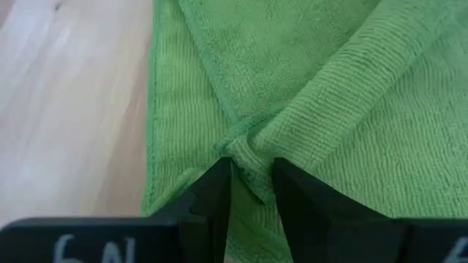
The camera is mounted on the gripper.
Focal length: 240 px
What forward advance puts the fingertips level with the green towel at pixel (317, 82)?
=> ~0.5 inches
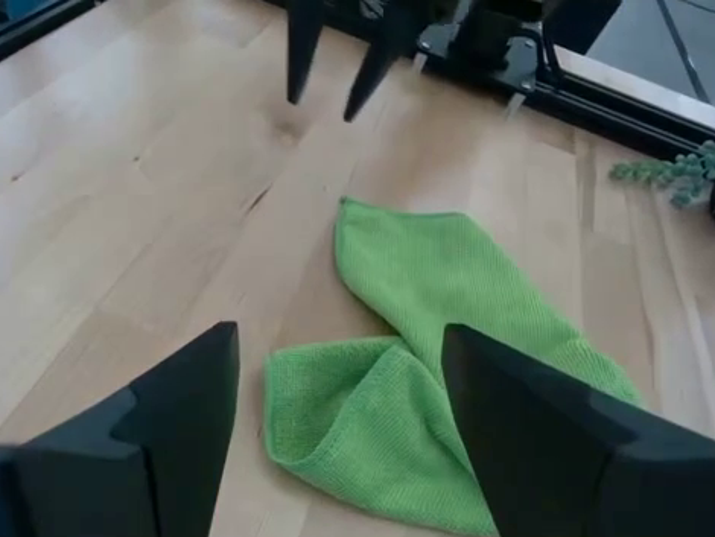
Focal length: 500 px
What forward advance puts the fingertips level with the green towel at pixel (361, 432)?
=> ~3.7 inches
